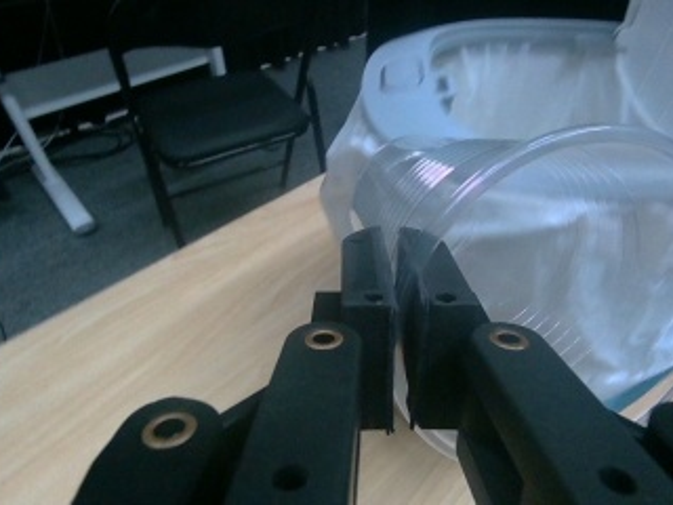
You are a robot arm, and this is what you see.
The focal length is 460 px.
**Checking: how far is point [501, 341] from my camera right now? Measure in cm. Leave out the unit.**
7.3

**Determine whether point [49, 43] is located at a distance greater than 100 centimeters from the camera.**
yes

**When you look at this photo, can you tell me which of the two, point [299, 43] or point [310, 120], is positioned farther away from the camera that took it?**
point [299, 43]

**For my depth test, please say which of point [196, 19] and point [606, 36] is the farther object.**
point [196, 19]

**quick q: point [535, 102] under 50 centimeters from the cam?**
yes

**How far is point [535, 102] to point [196, 19]? Measure in cm. Leave out the unit.**
74.2

